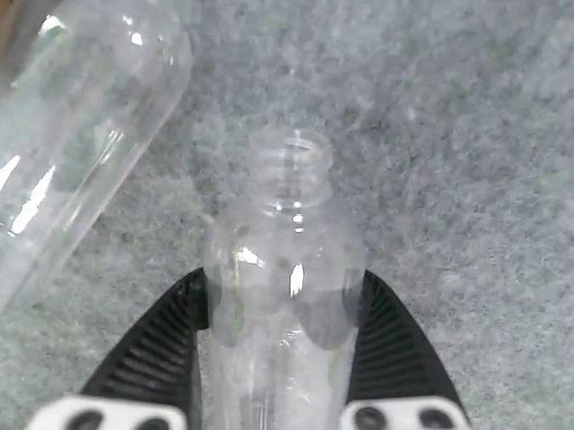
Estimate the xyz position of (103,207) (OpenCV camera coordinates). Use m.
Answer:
(-0.067, -0.003, 0.141)

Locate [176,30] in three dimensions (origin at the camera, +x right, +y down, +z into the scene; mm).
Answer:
(-37, -57, 125)

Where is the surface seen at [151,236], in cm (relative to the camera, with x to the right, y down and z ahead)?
(-5.2, 0.8, 14.6)

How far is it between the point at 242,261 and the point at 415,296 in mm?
72

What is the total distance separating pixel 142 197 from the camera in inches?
5.55

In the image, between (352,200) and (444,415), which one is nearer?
(444,415)

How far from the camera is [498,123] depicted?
139mm

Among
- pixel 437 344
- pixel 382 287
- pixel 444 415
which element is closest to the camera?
pixel 444 415

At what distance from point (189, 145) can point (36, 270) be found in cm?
7.4

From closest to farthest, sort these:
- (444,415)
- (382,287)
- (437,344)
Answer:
(444,415) < (382,287) < (437,344)

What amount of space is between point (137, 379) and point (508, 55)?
142 millimetres

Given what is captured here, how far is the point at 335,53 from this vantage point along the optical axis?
13.0cm

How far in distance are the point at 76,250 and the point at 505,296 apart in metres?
0.16

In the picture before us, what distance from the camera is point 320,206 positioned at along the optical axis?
13.3 cm

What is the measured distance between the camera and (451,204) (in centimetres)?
14.8

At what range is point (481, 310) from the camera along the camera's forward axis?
16.3 cm

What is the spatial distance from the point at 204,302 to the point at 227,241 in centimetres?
2.3

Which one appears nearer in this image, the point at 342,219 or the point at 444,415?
the point at 444,415

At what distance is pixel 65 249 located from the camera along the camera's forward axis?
145 mm

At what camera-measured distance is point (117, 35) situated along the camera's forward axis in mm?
125

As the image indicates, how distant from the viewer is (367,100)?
0.442 feet

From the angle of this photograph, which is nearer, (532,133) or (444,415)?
(444,415)

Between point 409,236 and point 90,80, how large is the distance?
12.1 centimetres
